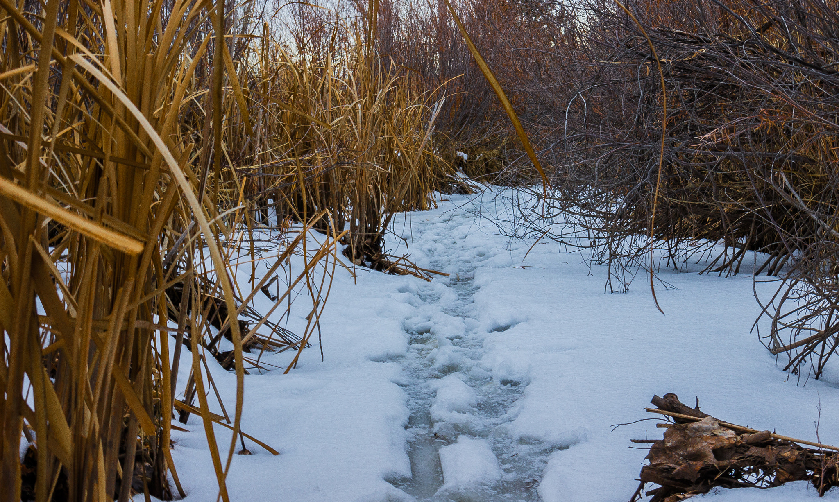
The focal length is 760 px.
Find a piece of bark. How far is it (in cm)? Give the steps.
Location: (676, 406)
Endpoints: (653, 397), (709, 416)
Apparent size = √((709 − 653)² + (416 − 397)²) = 59 px
Actual size ≈ 18.0 cm
Depth = focal length × actual size ÷ apparent size = 760 × 18.0 ÷ 59 = 231.9 cm
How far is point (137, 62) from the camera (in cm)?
154.3
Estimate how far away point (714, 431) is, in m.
2.087
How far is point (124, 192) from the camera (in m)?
1.543
